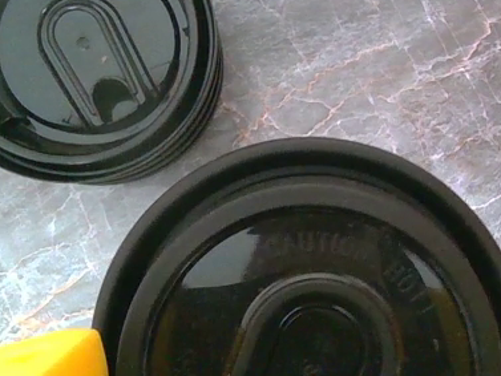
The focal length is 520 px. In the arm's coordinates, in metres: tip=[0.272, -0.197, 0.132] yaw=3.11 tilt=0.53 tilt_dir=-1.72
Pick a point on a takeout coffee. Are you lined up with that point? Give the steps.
Takeout coffee: pixel (312, 307)
Going straight down, the gripper lands at: (319, 355)
Offset right in the picture ≈ -0.001 m
Offset up in the picture ≈ 0.009 m
Picture right, in the arm's axes = (cos(yaw), sin(yaw)) = (cos(3.11), sin(3.11)) = (-1.000, 0.032)
Picture up, in the arm's axes = (-sin(yaw), cos(yaw)) = (-0.032, -1.000)
Move = offset right * picture right + offset up * picture up = -0.001 * (-1.000, 0.032) + 0.009 * (-0.032, -1.000) = (0.001, -0.009) m
New position = tip + move = (0.272, -0.197) + (0.001, -0.009) = (0.273, -0.206) m
Length of the move = sqrt(0.001^2 + (-0.009)^2) = 0.009 m
Lined up (within 0.02 m)? 0.009 < 0.02, so yes
